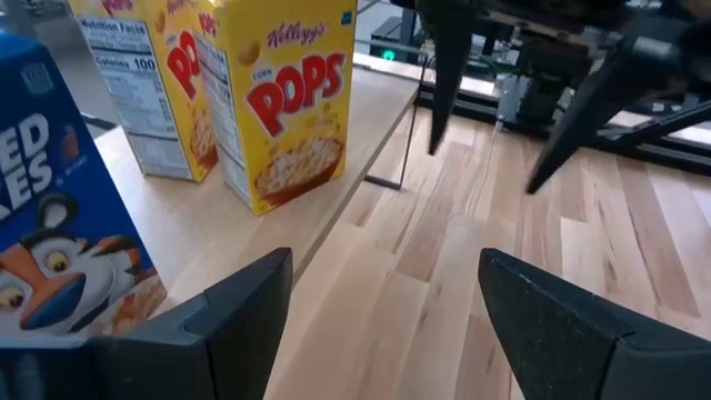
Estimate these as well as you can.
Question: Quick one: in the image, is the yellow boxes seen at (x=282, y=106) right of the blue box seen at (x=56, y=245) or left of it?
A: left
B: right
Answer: B

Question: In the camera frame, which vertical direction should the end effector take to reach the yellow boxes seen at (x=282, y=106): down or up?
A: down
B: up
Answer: B

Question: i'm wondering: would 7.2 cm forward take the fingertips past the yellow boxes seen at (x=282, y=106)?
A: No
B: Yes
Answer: A

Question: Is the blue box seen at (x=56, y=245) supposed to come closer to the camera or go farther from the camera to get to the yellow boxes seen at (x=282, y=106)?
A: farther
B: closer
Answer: A

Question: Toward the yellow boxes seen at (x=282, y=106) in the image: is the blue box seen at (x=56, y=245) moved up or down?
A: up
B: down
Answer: A

